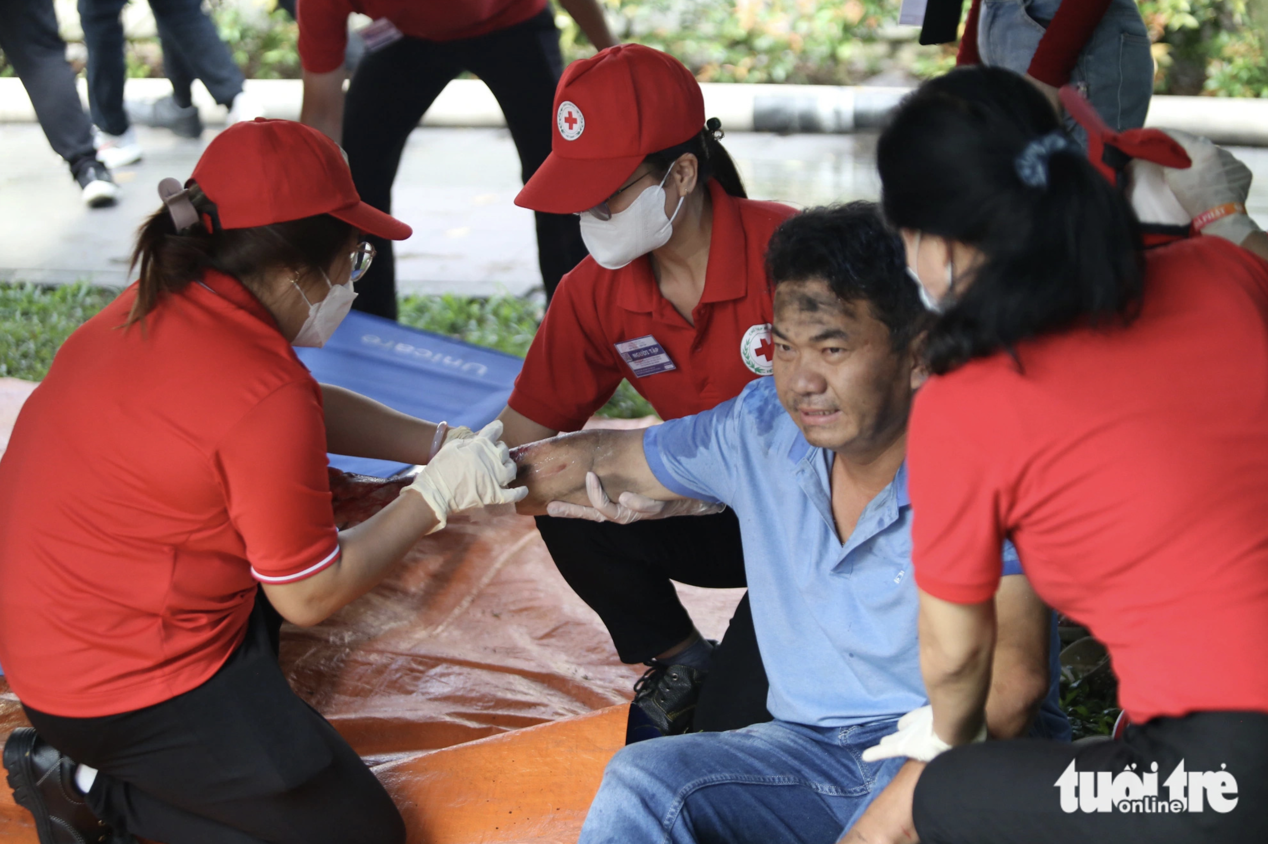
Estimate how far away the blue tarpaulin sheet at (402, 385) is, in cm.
461.2
